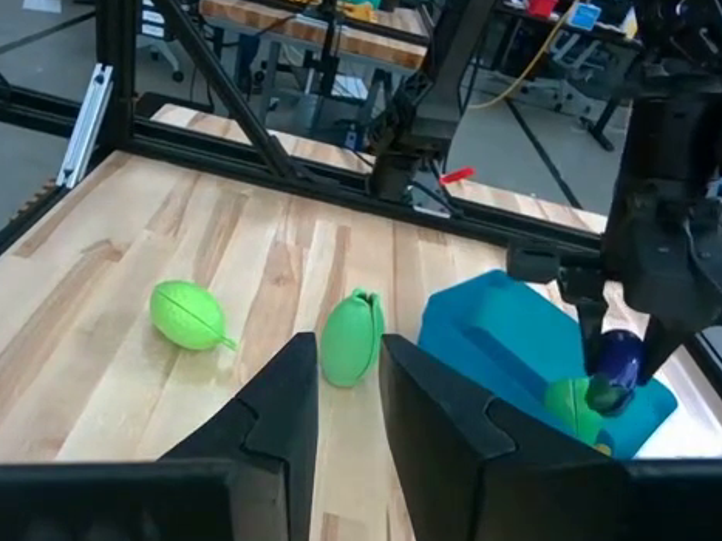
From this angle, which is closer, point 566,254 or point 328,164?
point 566,254

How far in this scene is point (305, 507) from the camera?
0.076 m

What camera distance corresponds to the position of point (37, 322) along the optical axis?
0.380 metres

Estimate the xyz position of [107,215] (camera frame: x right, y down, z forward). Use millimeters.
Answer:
(-272, -59, 514)

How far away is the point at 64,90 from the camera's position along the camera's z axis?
8.613 ft

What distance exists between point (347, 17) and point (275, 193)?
1.153 meters

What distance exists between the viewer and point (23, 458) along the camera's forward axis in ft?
0.974

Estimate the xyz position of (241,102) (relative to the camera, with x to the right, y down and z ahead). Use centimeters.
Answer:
(-14.4, -20.2, 59.4)

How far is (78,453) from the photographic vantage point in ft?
1.018

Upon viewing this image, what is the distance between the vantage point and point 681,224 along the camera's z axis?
32.7 centimetres

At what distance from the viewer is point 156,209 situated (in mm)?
547

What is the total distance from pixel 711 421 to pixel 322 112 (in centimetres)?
247.7

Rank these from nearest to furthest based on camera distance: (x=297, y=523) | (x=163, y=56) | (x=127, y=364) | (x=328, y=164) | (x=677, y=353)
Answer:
1. (x=297, y=523)
2. (x=127, y=364)
3. (x=677, y=353)
4. (x=328, y=164)
5. (x=163, y=56)

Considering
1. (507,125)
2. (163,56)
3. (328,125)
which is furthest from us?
(507,125)

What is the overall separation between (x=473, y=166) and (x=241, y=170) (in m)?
2.925

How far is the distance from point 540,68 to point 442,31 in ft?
15.325

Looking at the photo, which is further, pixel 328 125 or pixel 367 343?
pixel 328 125

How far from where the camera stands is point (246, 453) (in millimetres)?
59

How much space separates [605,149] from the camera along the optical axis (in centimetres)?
446.1

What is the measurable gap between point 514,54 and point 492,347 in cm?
460.4

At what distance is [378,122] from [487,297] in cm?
26.6

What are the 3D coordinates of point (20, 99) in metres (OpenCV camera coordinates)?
(-0.452, -0.228, 0.623)

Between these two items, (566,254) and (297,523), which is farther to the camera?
(566,254)
